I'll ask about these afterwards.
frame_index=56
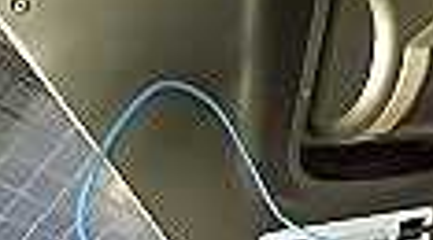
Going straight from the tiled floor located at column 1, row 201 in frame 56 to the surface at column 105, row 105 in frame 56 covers 45.8 centimeters.
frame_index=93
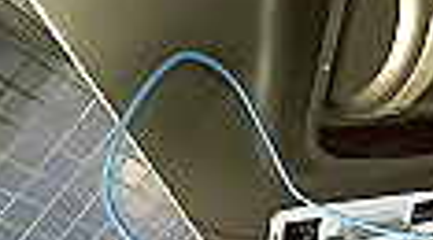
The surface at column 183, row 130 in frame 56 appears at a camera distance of 24.8 centimeters.
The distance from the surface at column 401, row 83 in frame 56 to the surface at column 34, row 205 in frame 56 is 59.6 centimeters.
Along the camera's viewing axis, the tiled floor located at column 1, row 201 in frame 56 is 55.9 centimeters out.
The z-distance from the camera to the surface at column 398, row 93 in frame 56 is 19.1 centimeters.
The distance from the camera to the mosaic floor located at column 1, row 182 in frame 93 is 56.5 centimeters.
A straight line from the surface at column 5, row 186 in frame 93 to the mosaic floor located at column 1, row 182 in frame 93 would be 0.9 centimeters long.
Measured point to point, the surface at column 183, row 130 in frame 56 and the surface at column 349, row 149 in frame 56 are 19.1 centimeters apart.
